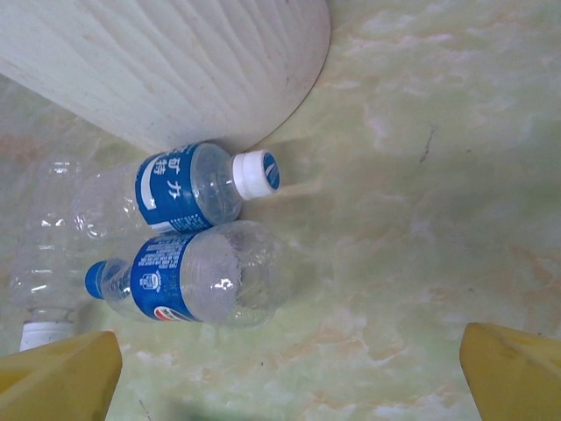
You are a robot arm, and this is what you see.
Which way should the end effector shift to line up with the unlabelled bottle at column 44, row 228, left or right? left
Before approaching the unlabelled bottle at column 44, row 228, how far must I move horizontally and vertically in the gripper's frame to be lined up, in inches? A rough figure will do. 8 inches to the left, 2 inches down
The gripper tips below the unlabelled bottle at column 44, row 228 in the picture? yes
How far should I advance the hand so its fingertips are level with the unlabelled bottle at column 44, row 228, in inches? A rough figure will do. 7 inches
